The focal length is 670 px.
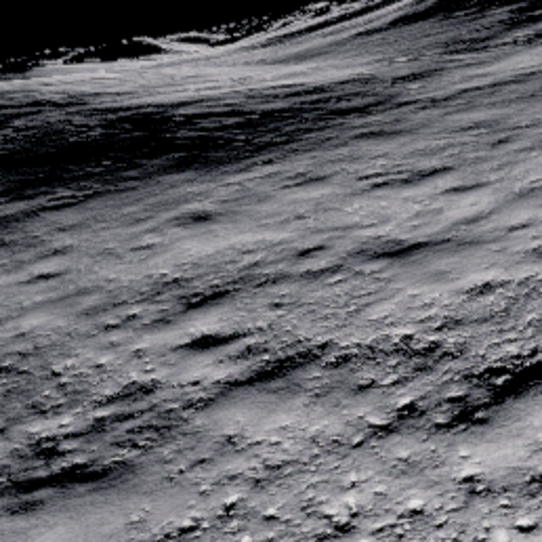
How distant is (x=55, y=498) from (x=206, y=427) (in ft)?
3.57

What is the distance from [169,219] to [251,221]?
1746 millimetres

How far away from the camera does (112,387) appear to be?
652 centimetres

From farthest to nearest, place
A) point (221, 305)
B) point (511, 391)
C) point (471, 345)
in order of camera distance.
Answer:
point (221, 305) → point (471, 345) → point (511, 391)

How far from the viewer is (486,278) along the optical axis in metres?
6.08

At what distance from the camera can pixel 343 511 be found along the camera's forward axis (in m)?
3.92

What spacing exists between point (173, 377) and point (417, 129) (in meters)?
7.98

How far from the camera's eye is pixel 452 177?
367 inches

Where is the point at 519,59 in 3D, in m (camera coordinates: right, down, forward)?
(6.50, -5.56, 16.62)

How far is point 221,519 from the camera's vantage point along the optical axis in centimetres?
427

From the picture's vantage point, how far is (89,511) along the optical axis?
485cm

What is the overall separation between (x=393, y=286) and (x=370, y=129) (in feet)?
24.7

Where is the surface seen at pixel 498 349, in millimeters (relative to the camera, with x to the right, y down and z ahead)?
(1747, 603, 4916)

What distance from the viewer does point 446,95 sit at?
14.7m

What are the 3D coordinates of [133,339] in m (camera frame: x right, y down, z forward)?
(-1.33, 0.69, 7.38)

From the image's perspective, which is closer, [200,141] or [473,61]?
[200,141]

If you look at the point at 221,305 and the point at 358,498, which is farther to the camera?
the point at 221,305

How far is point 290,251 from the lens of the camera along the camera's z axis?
8.43 m

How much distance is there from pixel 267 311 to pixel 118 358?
149cm

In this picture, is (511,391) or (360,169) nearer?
(511,391)

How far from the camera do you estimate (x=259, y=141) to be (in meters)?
14.7

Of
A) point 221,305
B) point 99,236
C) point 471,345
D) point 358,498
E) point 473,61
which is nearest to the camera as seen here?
point 358,498

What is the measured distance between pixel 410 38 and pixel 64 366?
68.8ft
